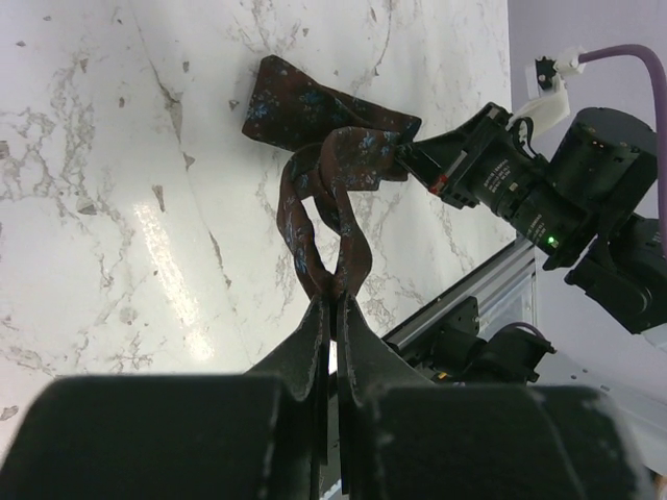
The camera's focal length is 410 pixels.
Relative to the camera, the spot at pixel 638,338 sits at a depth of 68.3 cm.
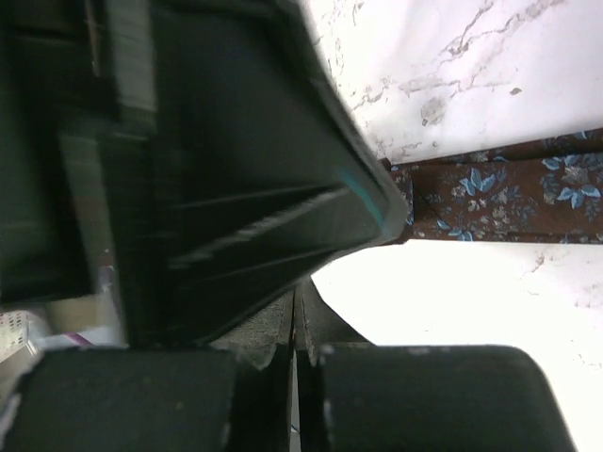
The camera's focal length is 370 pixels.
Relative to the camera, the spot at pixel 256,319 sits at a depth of 9.4 cm.
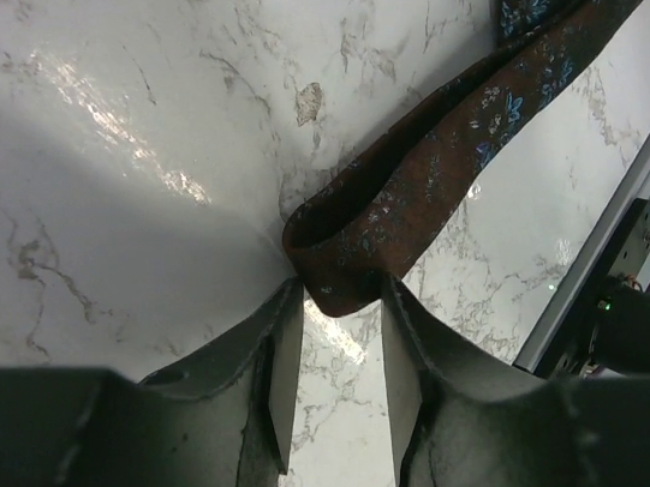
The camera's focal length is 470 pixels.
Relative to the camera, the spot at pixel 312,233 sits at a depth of 14.3 cm.
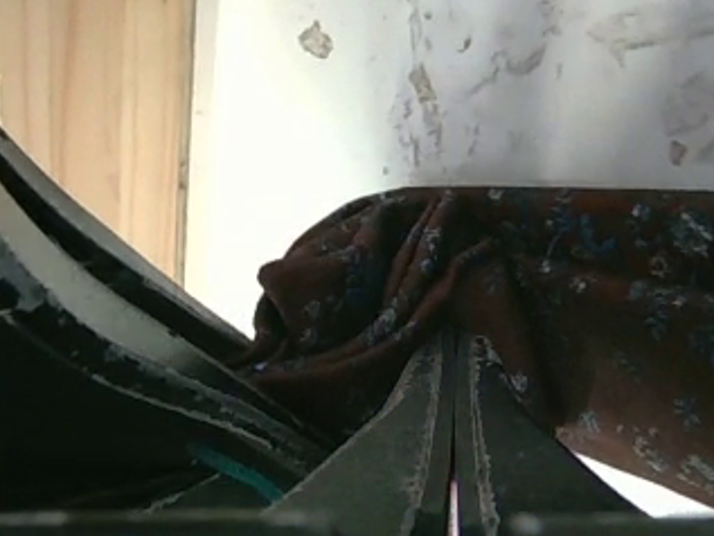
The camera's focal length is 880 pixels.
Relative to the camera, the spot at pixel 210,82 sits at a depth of 23.0 cm.
